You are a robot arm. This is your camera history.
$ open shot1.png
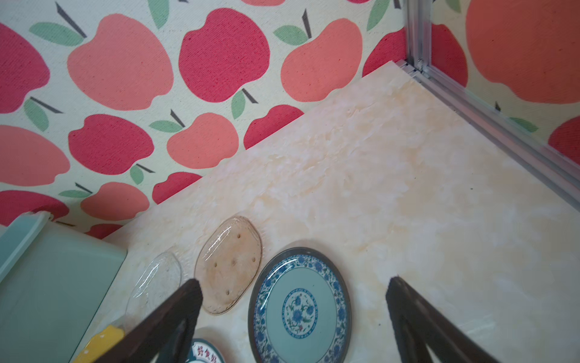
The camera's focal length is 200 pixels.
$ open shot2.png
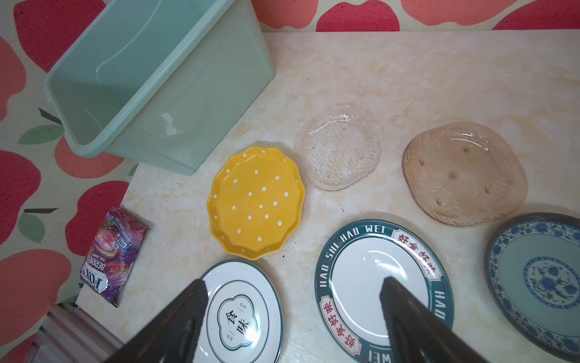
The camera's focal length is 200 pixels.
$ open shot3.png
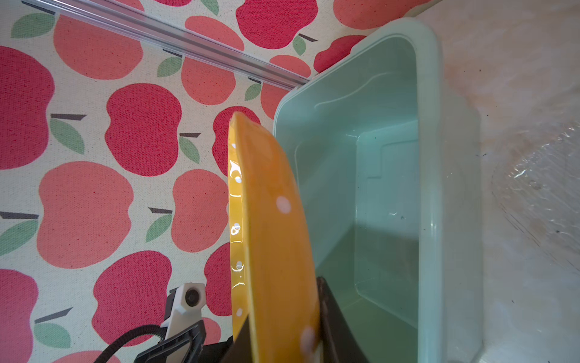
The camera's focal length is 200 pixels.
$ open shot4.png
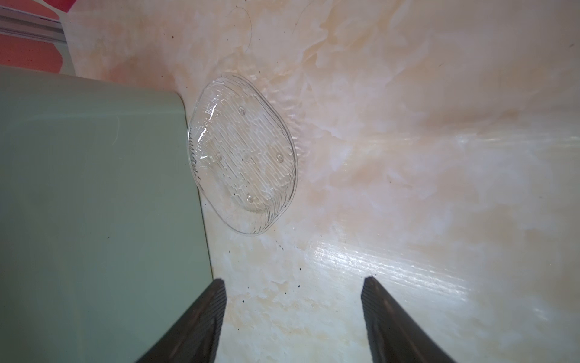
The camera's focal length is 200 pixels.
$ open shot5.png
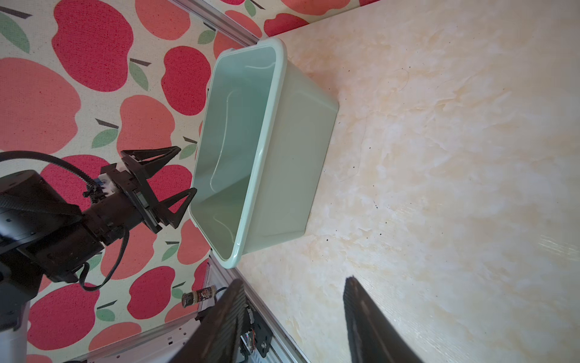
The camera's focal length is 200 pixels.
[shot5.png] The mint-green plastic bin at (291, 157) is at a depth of 0.366 meters.
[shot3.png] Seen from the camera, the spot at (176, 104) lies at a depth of 0.467 meters.
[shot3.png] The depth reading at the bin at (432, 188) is 0.139 meters.
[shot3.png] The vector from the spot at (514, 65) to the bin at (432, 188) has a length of 0.240 meters.
